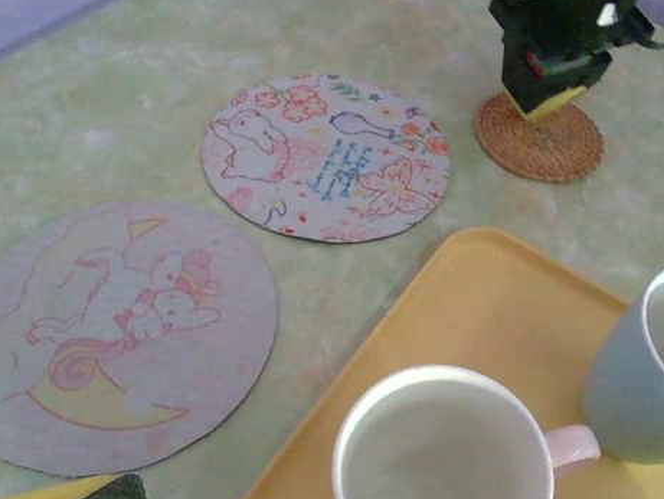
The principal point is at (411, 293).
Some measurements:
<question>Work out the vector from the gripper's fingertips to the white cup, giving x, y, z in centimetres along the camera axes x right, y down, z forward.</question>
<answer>(1.4, 6.5, 20.0)</answer>
